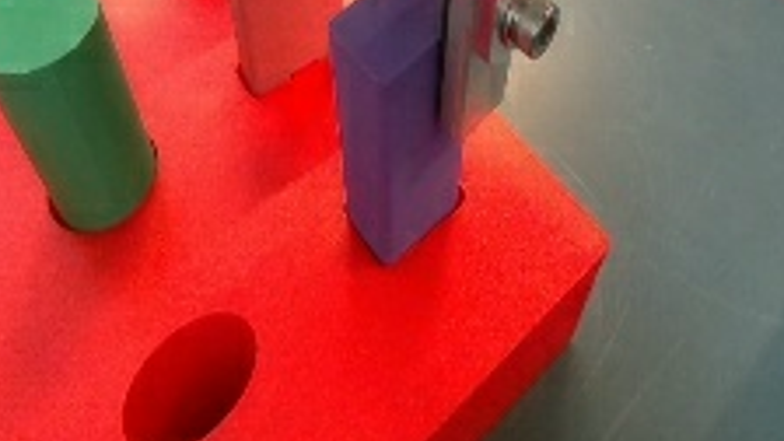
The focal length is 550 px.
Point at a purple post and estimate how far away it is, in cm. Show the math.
Pixel: (400, 166)
Edge pixels: (342, 114), (436, 105)
Size in pixels = √((436 − 342)² + (114 − 105)²) = 94 px
True size ≈ 2.4 cm
Depth = focal length × true size / size in pixels = 550 × 2.4 / 94 = 14.0 cm
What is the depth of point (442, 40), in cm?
12.9
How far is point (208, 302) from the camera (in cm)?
15.6
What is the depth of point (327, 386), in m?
0.145
